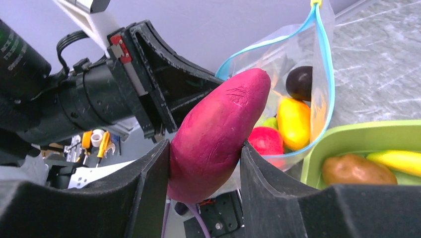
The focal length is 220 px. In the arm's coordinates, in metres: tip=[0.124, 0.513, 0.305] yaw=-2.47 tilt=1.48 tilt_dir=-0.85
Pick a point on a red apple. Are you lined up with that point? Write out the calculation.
Red apple: at (269, 141)
Where the gripper would land if it went straight down: (206, 145)
Gap right in the image ~ 0.007 m
Gap up in the image ~ 0.072 m
Image right, in the arm's axes = (cos(yaw), sin(yaw)) = (cos(-2.47), sin(-2.47)) = (-0.783, -0.622)
Image up, in the arm's axes = (-sin(yaw), cos(yaw)) = (0.622, -0.783)
Move = gap right * image right + gap up * image up = 0.007 * (-0.783, -0.622) + 0.072 * (0.622, -0.783) = (0.039, -0.061) m
New position = tip + move = (0.124, 0.513) + (0.039, -0.061) = (0.163, 0.452) m
Length of the move = sqrt(0.039**2 + (-0.061)**2) = 0.072 m
Lined up (within 0.02 m)? 0.072 >= 0.02, so no
